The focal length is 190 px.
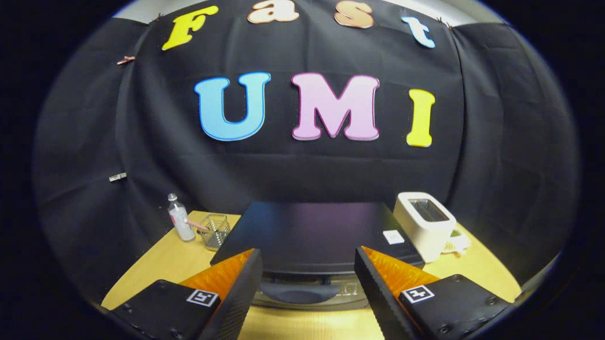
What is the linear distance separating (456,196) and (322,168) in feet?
2.68

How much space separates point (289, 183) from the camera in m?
0.82

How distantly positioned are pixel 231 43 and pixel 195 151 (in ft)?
2.01

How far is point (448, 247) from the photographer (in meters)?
0.39

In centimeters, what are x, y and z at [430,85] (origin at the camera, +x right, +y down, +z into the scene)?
(65.9, -50.8, 72.2)

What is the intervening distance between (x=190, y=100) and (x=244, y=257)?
34.36 inches

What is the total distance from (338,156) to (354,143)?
0.314 feet

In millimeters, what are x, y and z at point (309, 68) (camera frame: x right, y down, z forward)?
(28, -504, 711)

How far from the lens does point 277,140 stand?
2.559 ft

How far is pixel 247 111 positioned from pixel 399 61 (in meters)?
0.78

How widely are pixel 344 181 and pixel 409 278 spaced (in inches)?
29.73

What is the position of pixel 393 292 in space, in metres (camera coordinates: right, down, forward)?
(0.047, 0.072, 0.070)

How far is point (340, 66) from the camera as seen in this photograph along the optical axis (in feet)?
2.32

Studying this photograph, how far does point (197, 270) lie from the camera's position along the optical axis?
0.36 meters

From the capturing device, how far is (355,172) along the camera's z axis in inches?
32.06

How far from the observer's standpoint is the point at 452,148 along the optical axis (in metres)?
0.80

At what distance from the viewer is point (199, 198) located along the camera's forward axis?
81.0 cm

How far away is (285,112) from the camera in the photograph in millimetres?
755
